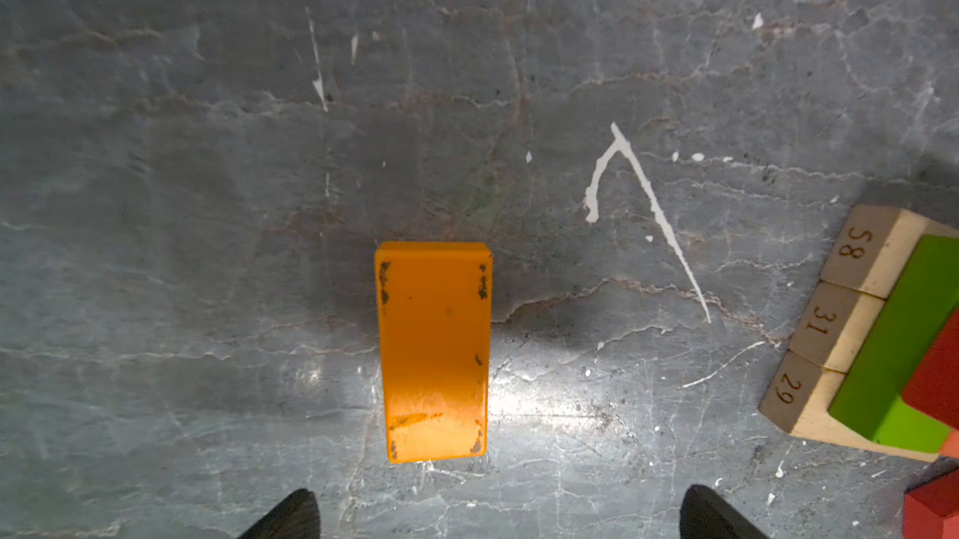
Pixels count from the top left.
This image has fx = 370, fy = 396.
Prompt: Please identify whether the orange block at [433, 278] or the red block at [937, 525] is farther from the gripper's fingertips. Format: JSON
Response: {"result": "red block"}

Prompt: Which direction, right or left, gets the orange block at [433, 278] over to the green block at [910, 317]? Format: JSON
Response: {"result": "right"}

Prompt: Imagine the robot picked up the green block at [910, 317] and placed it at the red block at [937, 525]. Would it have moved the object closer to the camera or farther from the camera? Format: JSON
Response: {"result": "farther"}

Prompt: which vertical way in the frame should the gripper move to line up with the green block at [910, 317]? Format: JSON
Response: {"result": "up"}

